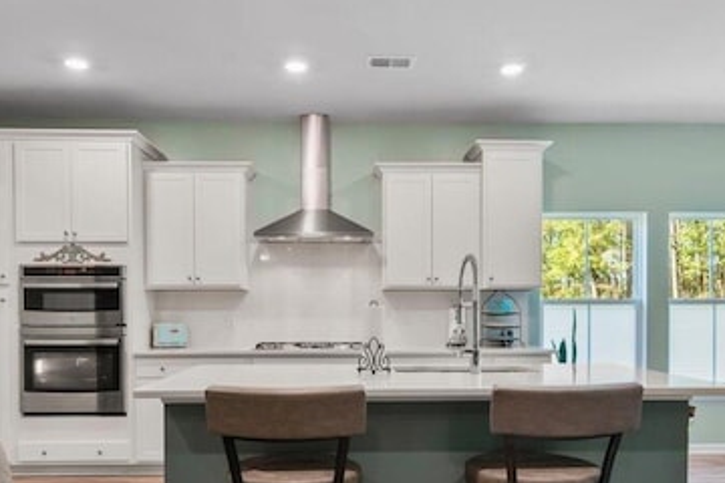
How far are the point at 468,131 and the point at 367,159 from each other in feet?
2.88

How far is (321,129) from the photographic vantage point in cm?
533

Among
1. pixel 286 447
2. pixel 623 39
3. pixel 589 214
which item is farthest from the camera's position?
pixel 589 214

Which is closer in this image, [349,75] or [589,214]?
[349,75]

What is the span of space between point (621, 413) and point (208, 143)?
13.5 feet

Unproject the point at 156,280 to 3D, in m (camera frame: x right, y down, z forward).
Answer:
(-1.59, 0.31, 5.00)

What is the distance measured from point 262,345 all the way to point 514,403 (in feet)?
10.6

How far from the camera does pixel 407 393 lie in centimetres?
246

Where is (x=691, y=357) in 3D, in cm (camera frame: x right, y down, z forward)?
(283, 101, 563)

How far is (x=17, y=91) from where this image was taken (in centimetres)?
470

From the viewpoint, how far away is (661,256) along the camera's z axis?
5.59 meters

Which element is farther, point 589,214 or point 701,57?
point 589,214

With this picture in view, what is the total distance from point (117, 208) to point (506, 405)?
137 inches

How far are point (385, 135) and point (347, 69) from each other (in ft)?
4.39

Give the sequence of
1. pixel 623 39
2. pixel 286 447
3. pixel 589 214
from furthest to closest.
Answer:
1. pixel 589 214
2. pixel 623 39
3. pixel 286 447

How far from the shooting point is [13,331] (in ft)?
14.9

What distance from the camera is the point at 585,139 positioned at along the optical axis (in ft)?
18.4

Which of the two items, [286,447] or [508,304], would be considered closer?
[286,447]

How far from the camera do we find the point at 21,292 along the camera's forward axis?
4.59 metres

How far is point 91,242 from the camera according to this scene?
4.70 m

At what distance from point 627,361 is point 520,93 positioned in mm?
2481

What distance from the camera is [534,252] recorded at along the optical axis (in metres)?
5.11

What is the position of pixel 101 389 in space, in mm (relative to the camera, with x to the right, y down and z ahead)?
(-1869, 1064, 4592)
